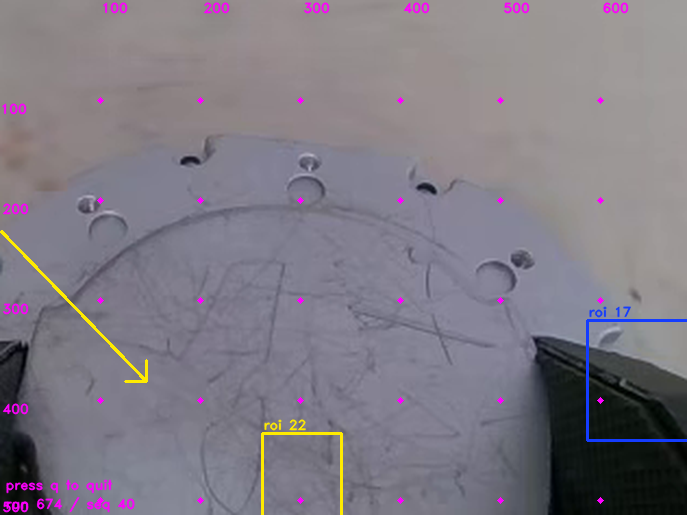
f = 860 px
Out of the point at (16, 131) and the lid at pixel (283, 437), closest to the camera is the lid at pixel (283, 437).
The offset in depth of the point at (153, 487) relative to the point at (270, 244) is -2 centimeters.
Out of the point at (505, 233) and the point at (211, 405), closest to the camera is the point at (211, 405).
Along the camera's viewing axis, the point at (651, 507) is 8 centimeters out.
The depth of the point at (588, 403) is 9 centimeters.
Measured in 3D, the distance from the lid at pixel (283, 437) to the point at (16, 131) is 10 centimeters.
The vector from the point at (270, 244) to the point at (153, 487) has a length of 4 centimeters.
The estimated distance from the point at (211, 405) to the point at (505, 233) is 5 centimeters.
